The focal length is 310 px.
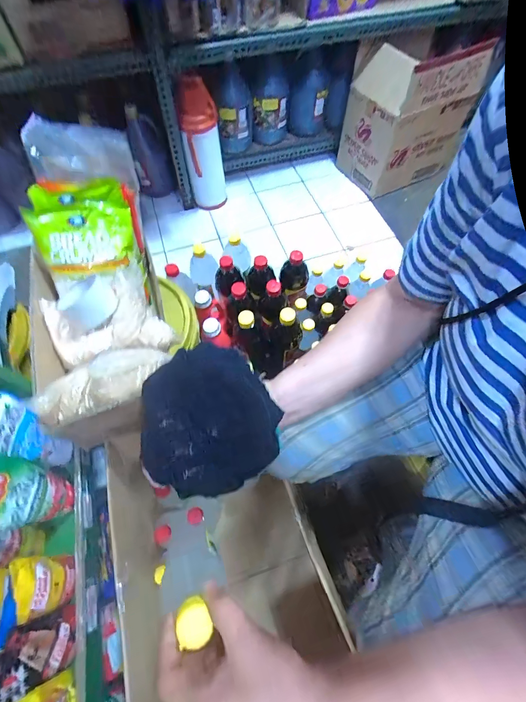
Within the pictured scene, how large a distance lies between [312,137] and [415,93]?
1.424 feet

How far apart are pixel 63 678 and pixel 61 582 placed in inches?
3.78

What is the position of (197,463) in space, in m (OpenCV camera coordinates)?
(-0.078, 0.133, 0.370)

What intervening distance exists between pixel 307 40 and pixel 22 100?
0.801 metres

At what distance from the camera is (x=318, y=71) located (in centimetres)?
107.8

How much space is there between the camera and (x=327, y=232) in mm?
1245

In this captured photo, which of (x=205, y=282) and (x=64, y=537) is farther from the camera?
(x=205, y=282)

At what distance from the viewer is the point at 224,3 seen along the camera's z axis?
734mm

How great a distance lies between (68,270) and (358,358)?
492 mm

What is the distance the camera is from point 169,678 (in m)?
0.225

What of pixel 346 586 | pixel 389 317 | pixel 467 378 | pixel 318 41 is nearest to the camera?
pixel 467 378

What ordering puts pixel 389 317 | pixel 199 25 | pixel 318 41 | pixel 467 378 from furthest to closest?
1. pixel 318 41
2. pixel 199 25
3. pixel 389 317
4. pixel 467 378

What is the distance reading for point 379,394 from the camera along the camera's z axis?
40.6 centimetres

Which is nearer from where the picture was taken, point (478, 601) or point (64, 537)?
point (478, 601)

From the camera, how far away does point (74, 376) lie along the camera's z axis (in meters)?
0.455

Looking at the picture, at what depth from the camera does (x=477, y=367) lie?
0.281m

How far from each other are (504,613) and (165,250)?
1.200 m

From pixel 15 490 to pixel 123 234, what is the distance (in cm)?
40.1

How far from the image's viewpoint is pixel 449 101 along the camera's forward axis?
0.984 meters

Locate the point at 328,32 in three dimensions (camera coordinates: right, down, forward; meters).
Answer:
(0.185, -0.902, 0.887)

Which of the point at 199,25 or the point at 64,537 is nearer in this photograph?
the point at 64,537

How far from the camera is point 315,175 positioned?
1324 millimetres

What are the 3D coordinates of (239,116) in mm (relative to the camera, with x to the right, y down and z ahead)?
(-82, -802, 1074)
